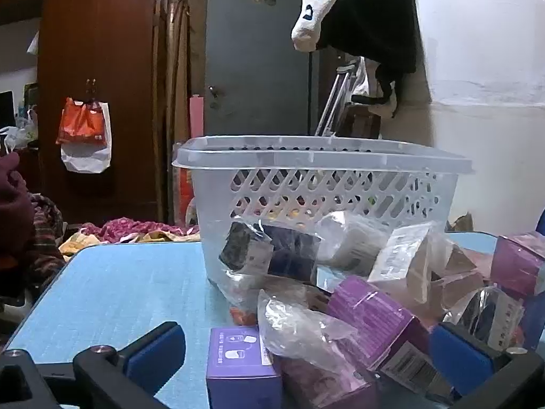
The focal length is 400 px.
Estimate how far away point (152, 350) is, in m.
0.111
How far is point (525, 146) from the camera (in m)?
0.908
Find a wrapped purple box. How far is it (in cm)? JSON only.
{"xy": [333, 380], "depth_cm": 18.4}
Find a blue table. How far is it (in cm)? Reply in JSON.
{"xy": [120, 284], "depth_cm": 35.7}
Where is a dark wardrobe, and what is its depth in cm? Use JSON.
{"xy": [94, 45], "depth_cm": 195.6}
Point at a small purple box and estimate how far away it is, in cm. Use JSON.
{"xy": [242, 377], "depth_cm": 18.6}
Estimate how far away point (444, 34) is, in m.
1.176
